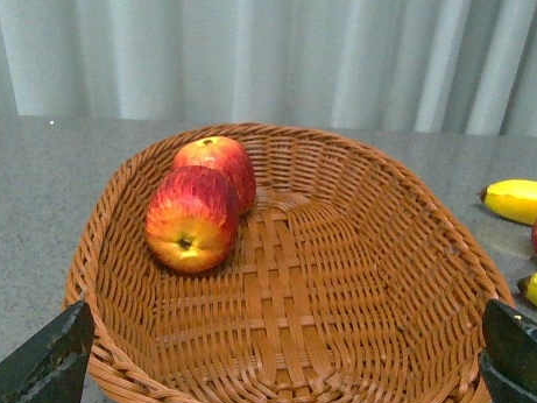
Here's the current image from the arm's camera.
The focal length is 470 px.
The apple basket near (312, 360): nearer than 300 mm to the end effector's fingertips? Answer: Yes.
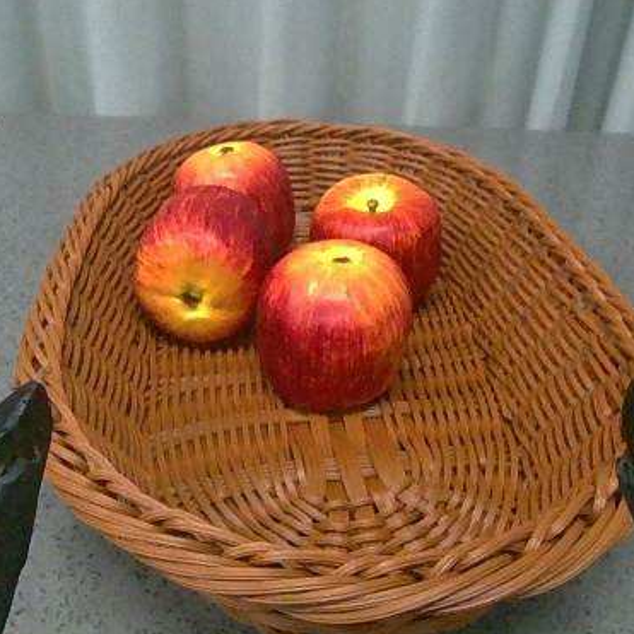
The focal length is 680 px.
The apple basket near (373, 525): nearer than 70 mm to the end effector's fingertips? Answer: No.
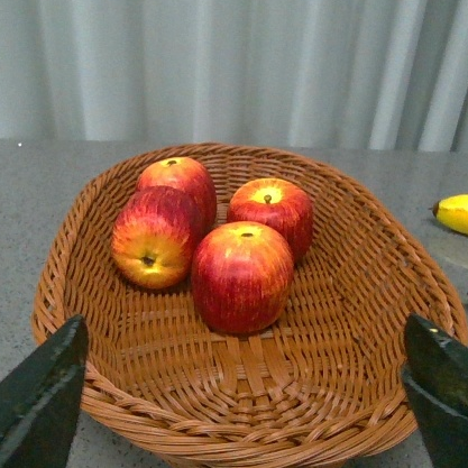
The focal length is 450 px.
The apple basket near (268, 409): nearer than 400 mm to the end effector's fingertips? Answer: Yes.
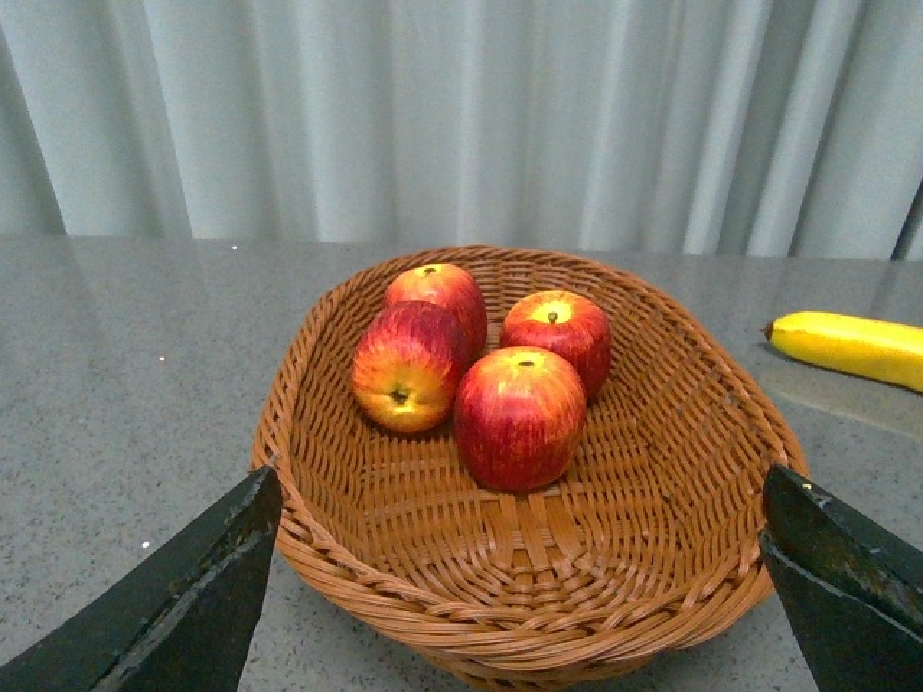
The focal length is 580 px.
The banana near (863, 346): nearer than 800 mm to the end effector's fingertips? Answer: Yes.
